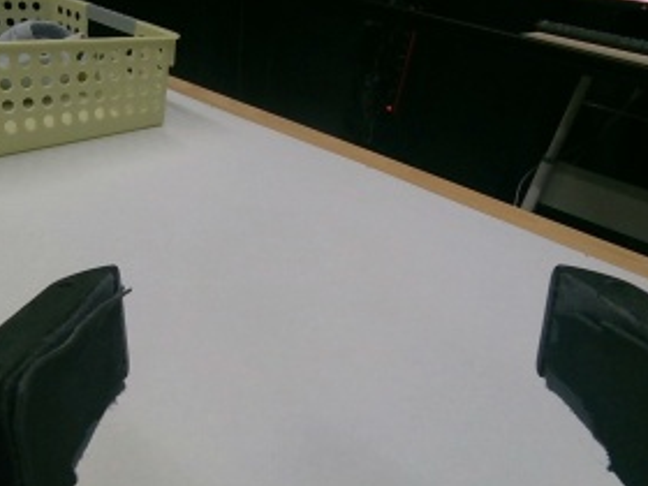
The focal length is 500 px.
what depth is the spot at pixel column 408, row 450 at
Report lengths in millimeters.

Somewhere near 209 mm.

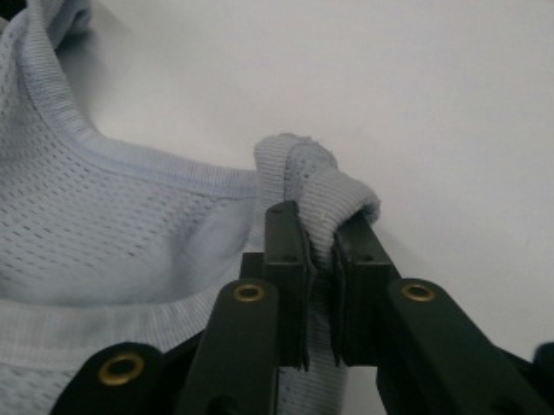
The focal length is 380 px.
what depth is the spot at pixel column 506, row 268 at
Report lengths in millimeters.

Somewhere near 126 mm.

